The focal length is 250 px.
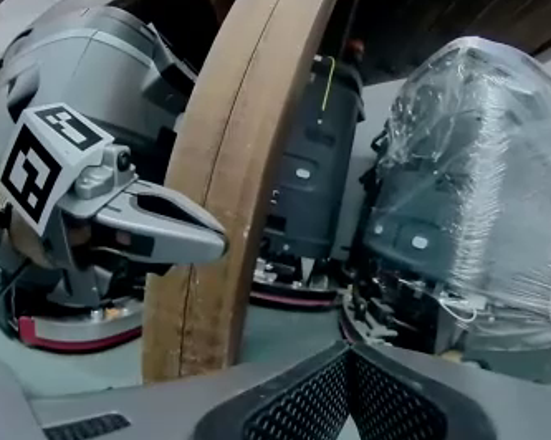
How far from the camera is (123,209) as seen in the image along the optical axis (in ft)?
0.642

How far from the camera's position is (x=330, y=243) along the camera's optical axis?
102.9 cm

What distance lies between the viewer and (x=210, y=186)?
1.285 feet

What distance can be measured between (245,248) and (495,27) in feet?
6.771

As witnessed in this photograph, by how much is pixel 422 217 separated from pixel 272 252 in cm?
59.0

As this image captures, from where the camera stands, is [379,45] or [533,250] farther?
[379,45]

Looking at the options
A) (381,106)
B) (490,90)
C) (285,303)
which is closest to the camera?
(490,90)

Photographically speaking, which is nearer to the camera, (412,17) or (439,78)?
(439,78)

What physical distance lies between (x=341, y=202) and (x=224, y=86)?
764mm

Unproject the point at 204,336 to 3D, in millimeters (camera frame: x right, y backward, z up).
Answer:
(-123, -402, -188)

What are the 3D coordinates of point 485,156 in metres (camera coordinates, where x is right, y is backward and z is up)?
(0.491, -0.449, 0.160)

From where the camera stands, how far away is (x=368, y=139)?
167.9 centimetres

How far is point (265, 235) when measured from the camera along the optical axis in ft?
3.263

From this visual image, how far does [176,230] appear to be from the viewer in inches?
7.79

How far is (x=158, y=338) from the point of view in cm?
40.8

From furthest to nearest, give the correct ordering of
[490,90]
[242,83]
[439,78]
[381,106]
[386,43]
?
[381,106]
[386,43]
[439,78]
[490,90]
[242,83]

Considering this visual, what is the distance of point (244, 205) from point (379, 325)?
579 mm

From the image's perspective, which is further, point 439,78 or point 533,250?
point 439,78

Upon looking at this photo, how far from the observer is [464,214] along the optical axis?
0.471 metres

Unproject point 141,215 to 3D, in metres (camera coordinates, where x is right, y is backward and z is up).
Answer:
(-0.106, -0.198, 0.003)

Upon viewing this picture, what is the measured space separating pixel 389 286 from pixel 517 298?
0.372m

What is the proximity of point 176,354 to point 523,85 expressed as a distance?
1.017m

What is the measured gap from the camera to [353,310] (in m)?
0.827
